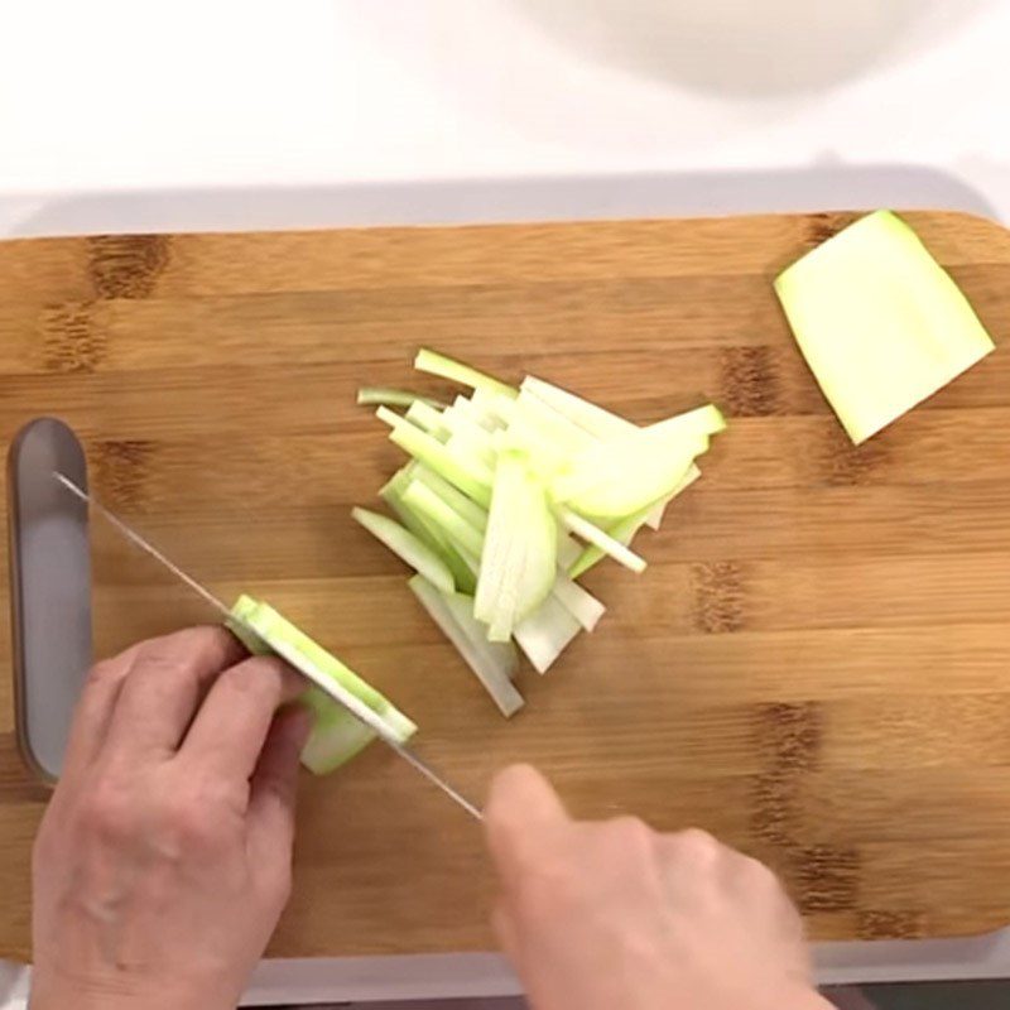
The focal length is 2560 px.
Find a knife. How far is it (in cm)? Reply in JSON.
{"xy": [307, 672], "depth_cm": 81.9}
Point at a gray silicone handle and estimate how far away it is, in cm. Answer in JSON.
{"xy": [48, 590], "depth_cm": 87.8}
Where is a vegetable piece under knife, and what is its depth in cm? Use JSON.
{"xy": [326, 712], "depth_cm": 84.7}
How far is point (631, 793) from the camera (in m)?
0.86
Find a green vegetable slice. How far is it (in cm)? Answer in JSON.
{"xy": [879, 322], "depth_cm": 85.7}
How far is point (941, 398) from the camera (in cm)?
86.2
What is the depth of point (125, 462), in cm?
85.6
